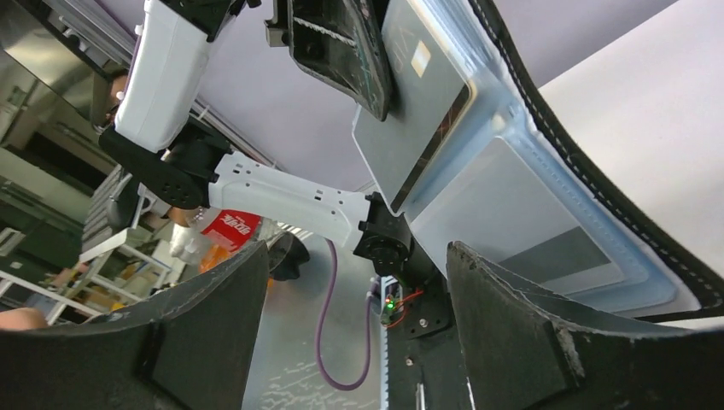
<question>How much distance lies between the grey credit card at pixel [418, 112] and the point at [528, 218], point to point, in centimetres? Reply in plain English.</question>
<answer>The direct distance between the grey credit card at pixel [418, 112] and the point at [528, 218] works out to 5.6 centimetres.</answer>
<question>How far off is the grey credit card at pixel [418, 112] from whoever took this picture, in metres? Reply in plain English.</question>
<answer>The z-distance from the camera to the grey credit card at pixel [418, 112] is 0.141 metres.</answer>
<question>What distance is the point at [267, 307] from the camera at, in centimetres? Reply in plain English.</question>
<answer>Seen from the camera, the point at [267, 307] lies at a depth of 81.6 centimetres.</answer>
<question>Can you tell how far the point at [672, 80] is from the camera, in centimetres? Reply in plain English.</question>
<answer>The estimated depth of the point at [672, 80] from the camera is 46.3 centimetres.</answer>
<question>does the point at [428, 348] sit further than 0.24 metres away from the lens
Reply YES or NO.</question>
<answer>YES</answer>
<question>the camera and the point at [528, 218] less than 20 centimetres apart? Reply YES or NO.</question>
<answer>YES</answer>
